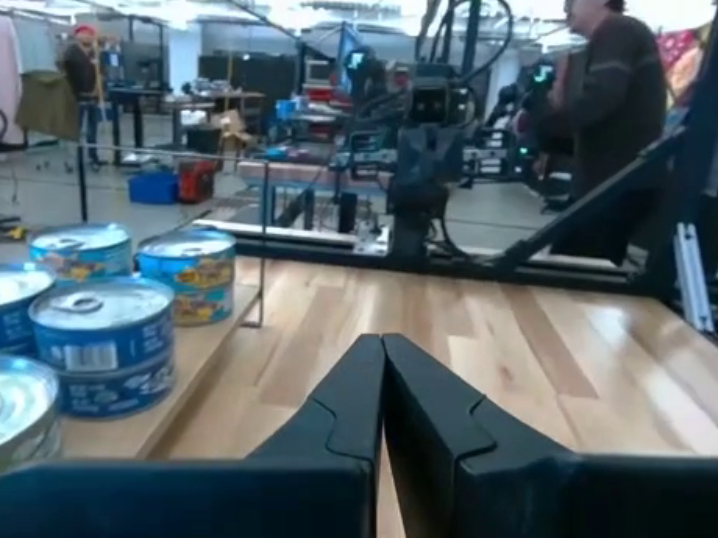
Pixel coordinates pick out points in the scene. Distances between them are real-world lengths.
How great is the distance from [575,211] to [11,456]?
70.5 cm

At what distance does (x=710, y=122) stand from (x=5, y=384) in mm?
803

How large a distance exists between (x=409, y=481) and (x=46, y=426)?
0.205 meters

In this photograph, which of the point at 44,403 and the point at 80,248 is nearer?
the point at 44,403

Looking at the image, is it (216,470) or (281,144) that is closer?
(216,470)

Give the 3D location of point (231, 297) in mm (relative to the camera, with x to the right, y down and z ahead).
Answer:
(-119, 26, 470)

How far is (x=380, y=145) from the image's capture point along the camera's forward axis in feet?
1.925

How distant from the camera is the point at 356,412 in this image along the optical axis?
0.227 feet

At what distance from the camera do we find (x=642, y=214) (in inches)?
30.04

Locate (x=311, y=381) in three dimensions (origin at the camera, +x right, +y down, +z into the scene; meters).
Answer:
(-0.043, 0.102, 0.456)

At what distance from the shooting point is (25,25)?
3.670 metres

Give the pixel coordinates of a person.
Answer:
(611,113)

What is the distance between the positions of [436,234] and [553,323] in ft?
0.801

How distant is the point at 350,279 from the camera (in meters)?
0.719

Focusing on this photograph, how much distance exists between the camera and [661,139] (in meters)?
0.698

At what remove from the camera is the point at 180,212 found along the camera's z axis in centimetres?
403.8

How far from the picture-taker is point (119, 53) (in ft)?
12.361

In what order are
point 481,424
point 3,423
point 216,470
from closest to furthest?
point 216,470 → point 481,424 → point 3,423
